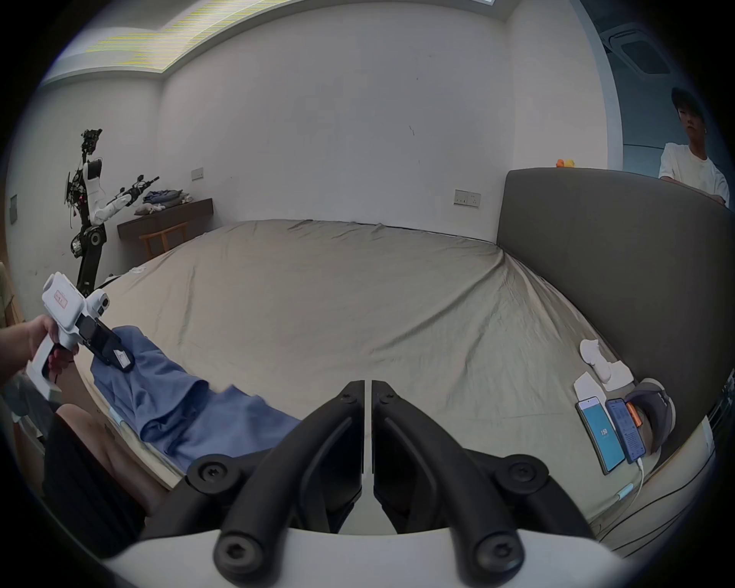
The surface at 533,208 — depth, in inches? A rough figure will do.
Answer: ~31 in
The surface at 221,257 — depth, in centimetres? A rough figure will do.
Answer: ~77 cm
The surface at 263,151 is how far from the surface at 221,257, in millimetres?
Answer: ~978 mm
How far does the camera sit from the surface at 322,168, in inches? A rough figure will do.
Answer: ~49 in
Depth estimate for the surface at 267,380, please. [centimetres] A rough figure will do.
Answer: ~30 cm
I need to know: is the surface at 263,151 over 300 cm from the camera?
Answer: no
